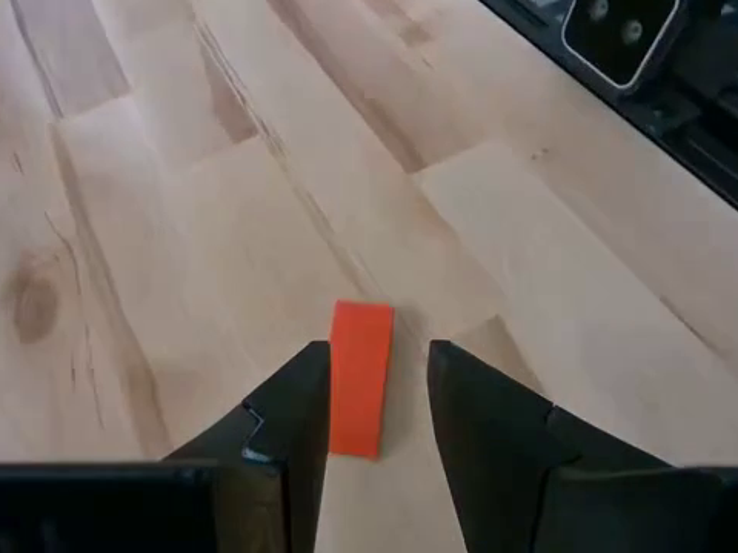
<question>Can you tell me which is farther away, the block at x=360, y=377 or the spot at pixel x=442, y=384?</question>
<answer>block at x=360, y=377</answer>
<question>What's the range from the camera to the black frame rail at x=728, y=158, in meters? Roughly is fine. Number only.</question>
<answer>0.21</answer>
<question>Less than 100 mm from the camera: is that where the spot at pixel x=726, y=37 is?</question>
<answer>No.</answer>
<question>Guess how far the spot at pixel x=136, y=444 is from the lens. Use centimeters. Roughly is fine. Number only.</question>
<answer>16</answer>
